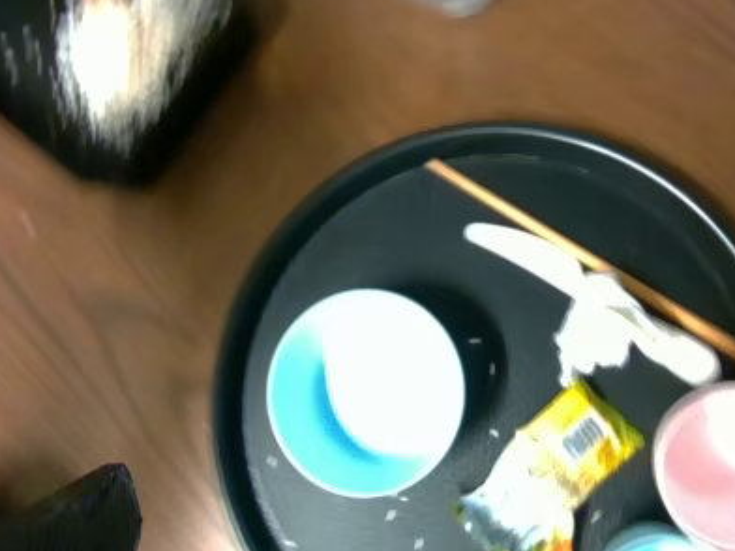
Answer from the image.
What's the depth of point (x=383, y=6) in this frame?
44.6 cm, roughly.

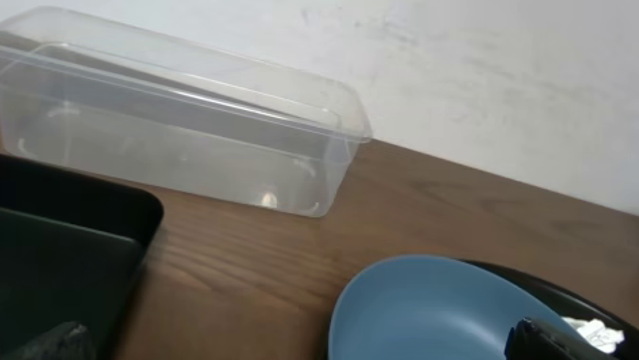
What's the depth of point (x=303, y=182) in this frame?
40.9 cm, roughly.

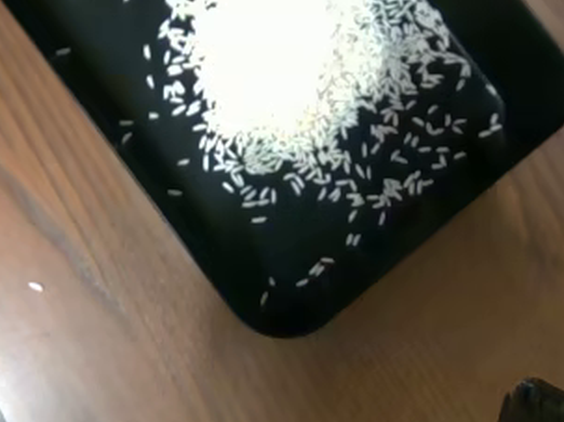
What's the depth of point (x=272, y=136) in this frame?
28.4 cm, roughly.

